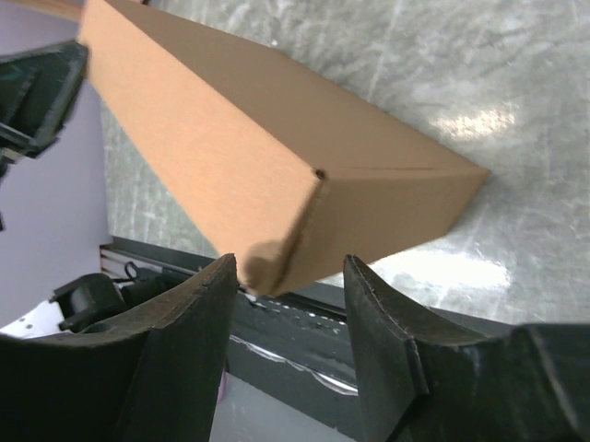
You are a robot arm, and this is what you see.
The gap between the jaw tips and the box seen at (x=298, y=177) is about 38 mm.
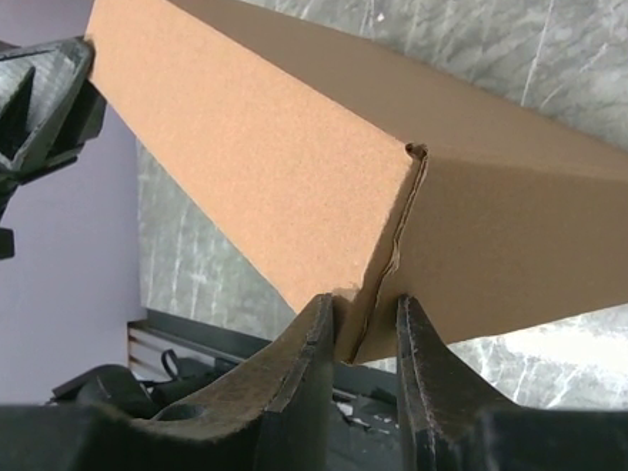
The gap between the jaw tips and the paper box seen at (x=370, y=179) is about 36 mm.
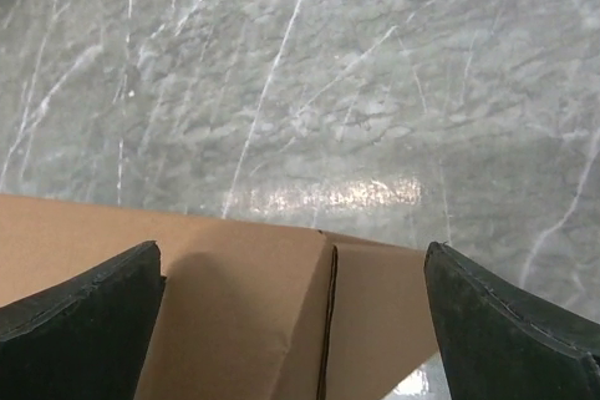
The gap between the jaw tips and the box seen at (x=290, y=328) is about 23 mm.
